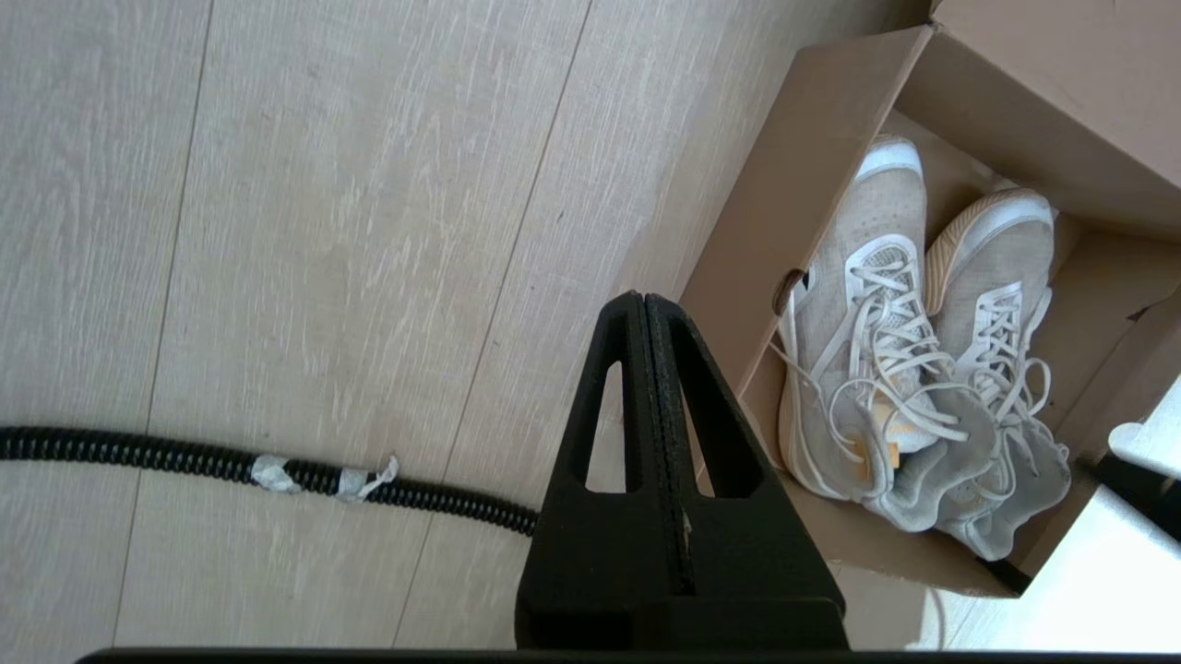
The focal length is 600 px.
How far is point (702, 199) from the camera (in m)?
0.439
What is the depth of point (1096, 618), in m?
0.734
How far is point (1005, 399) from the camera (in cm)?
41.7
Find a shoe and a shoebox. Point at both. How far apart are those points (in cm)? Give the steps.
Shoe: pixel (990, 256), depth ≈ 42.5 cm
Shoebox: pixel (1027, 88), depth ≈ 33.6 cm
Offset across the image ≈ 9.2 cm
Depth offset = 42.5 − 33.6 = 8.9 cm
Total distance = √(offset across the image² + depth offset²) = √(9.2² + 8.9²) = 12.8 cm
